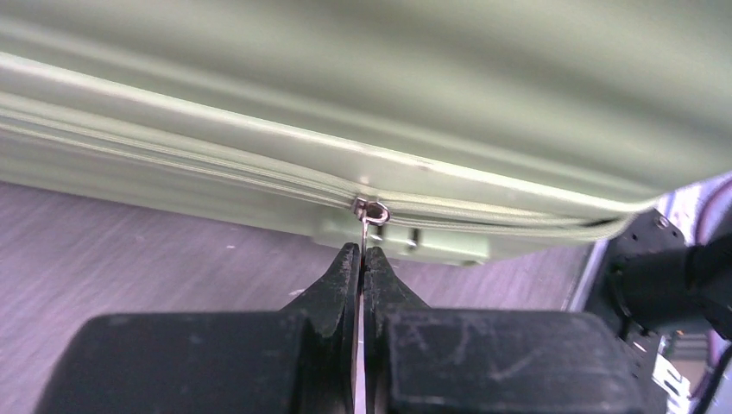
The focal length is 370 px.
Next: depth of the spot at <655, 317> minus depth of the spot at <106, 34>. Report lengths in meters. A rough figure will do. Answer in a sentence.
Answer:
That's about 0.20 meters.
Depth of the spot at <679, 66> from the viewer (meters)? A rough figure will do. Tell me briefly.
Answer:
Somewhere near 0.08 meters.
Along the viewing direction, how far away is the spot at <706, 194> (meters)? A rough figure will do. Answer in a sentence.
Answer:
It's about 0.40 meters away.
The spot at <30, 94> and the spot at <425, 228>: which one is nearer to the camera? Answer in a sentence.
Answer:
The spot at <30, 94> is closest.
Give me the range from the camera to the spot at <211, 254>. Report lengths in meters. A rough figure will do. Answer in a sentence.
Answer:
I'd say 0.23 meters.
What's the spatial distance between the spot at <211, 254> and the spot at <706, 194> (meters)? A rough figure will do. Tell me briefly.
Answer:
Around 0.50 meters, point to point.
